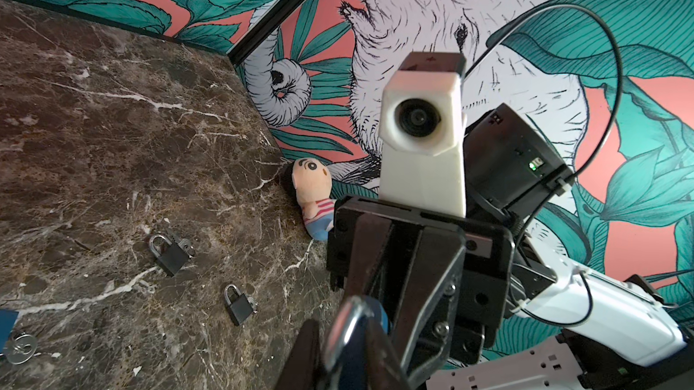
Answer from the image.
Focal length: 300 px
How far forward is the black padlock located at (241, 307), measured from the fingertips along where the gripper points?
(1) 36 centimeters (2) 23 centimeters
2
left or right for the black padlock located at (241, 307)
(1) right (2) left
2
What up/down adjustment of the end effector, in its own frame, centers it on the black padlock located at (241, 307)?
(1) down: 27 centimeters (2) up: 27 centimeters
1
